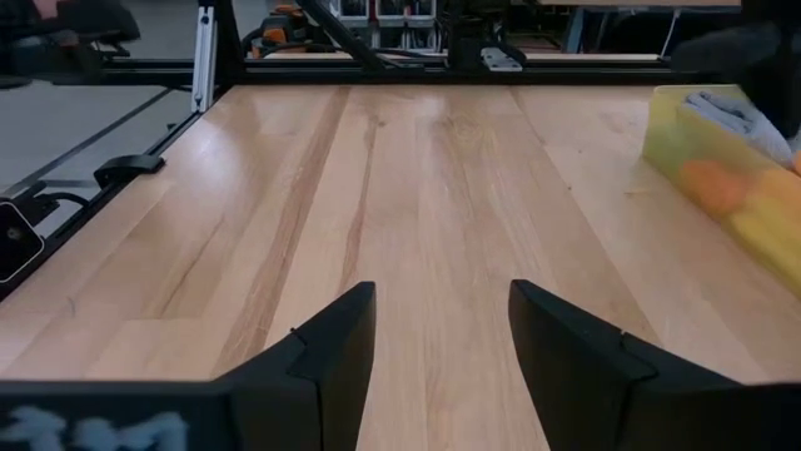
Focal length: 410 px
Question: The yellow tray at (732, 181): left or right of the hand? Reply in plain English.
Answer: Should be right.

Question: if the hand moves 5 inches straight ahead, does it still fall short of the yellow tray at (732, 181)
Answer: Yes

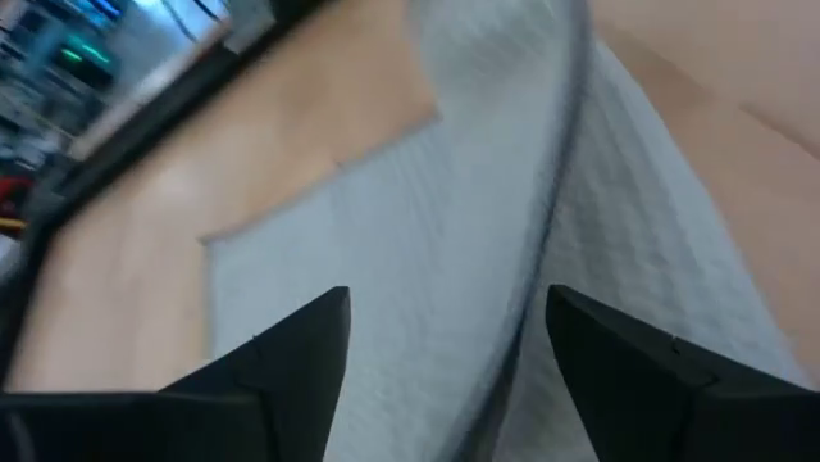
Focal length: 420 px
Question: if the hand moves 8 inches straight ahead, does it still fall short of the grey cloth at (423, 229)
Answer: No

